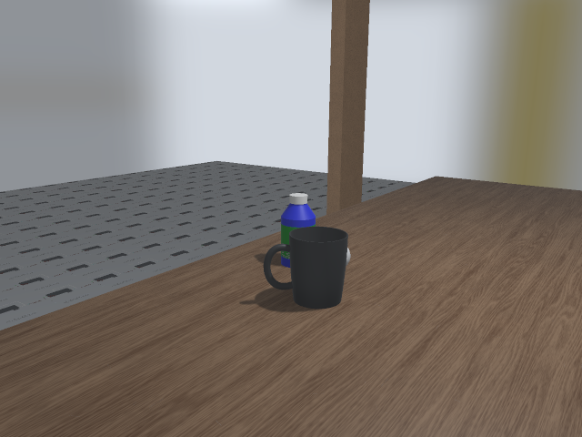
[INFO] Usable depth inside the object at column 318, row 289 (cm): 9.3
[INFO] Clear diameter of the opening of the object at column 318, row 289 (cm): 7.8
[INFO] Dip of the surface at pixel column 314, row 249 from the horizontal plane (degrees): 89
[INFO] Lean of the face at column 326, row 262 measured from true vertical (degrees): 3
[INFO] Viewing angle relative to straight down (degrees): 76
